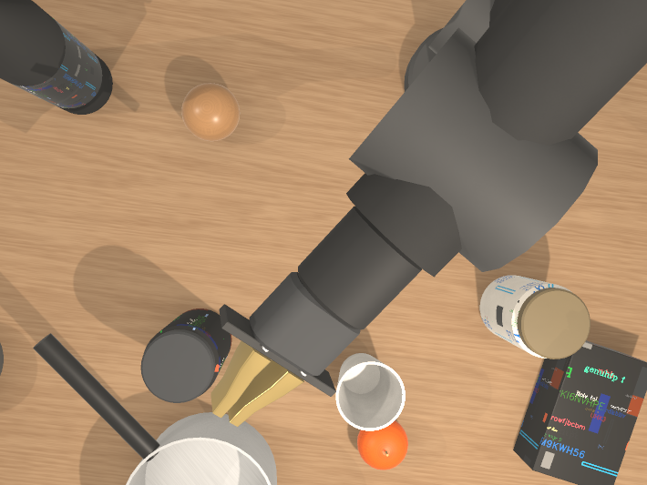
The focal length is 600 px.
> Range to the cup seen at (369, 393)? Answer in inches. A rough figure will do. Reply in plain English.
The cup seen at (369, 393) sits about 29in away.
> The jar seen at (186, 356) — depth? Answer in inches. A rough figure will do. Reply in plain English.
Close to 23in.
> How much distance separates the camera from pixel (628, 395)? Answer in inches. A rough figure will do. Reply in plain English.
Roughly 28in from the viewpoint.
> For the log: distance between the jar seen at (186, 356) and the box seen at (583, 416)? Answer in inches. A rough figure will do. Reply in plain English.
About 18in apart.
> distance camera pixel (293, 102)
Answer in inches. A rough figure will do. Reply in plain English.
About 29in.
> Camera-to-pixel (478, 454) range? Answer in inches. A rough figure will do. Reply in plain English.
It's 30in away.
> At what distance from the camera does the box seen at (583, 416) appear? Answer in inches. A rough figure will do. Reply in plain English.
Roughly 28in from the viewpoint.
